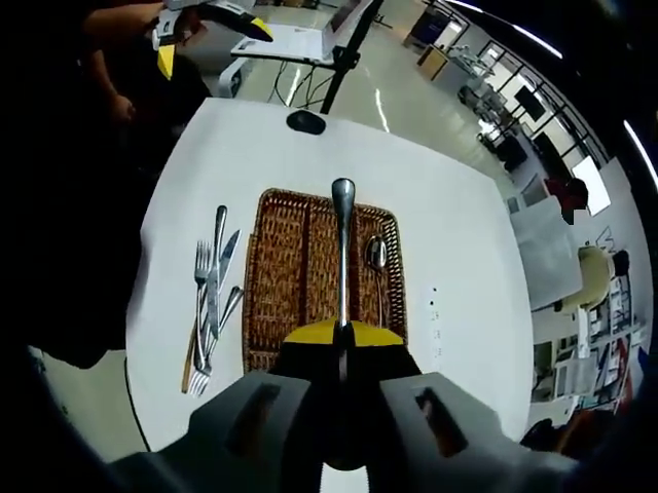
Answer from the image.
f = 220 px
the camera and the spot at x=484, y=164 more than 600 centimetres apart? no
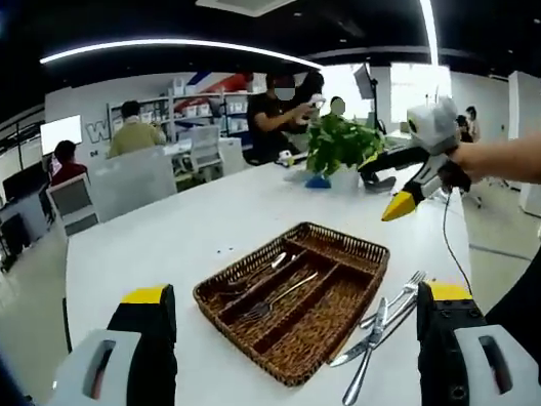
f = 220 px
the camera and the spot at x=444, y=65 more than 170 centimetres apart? yes
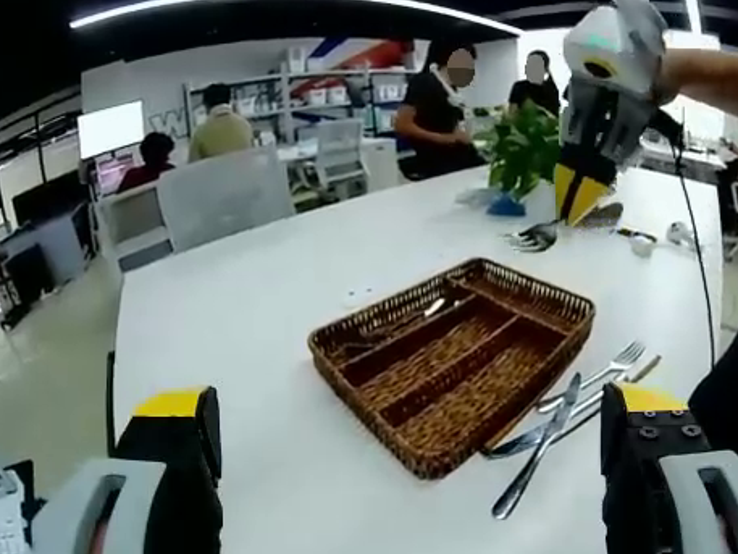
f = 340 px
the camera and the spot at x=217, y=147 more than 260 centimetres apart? no
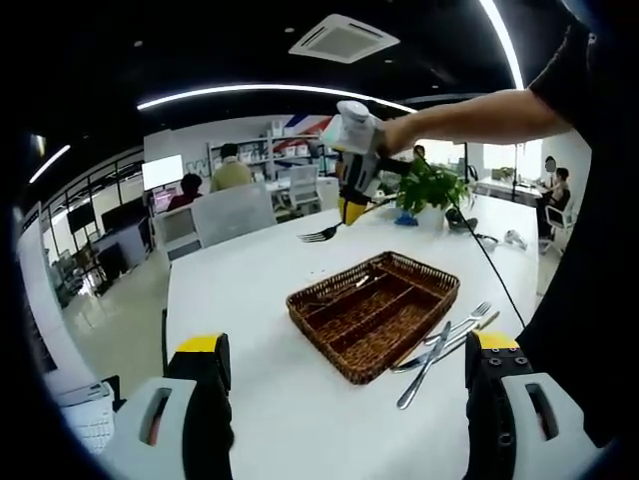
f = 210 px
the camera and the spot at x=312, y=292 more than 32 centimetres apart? yes
